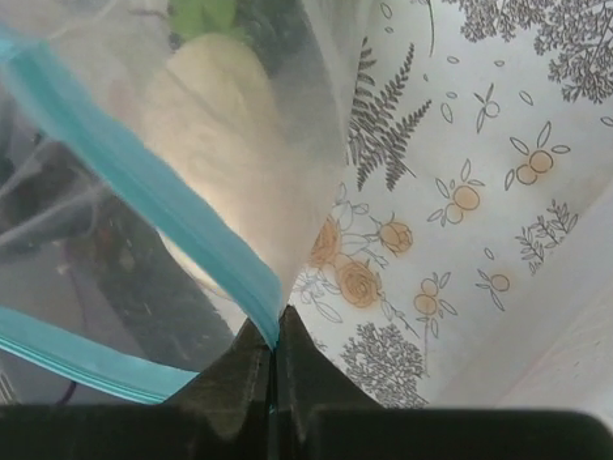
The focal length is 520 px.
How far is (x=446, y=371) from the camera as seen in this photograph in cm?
27.2

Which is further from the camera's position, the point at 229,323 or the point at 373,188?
the point at 229,323

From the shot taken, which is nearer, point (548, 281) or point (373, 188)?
point (548, 281)

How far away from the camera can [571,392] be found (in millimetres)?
228

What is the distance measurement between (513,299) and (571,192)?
5.5 cm

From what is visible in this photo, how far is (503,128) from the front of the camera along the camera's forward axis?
23.3 centimetres

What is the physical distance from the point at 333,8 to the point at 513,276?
0.157 meters

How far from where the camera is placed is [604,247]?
0.707ft

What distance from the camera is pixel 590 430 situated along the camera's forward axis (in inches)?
1.33

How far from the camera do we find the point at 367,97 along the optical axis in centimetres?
27.2

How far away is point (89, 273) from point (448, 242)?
0.378m

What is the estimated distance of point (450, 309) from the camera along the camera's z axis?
0.867 ft

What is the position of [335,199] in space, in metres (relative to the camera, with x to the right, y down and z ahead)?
(0.016, -0.017, 0.297)

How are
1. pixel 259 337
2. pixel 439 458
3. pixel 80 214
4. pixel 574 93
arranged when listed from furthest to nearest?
pixel 80 214
pixel 574 93
pixel 259 337
pixel 439 458

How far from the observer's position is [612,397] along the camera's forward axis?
21.9 cm

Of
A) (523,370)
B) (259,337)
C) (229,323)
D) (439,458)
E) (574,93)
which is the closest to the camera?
(439,458)

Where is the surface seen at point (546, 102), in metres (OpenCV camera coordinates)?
(0.100, -0.053, 0.220)

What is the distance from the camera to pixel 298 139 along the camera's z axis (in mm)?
285

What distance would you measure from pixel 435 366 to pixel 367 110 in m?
0.140

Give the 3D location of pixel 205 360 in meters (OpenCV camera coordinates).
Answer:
(-0.081, 0.105, 0.406)

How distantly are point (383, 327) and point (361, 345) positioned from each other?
2.2 cm

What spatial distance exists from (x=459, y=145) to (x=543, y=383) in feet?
0.382

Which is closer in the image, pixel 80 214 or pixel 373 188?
pixel 373 188
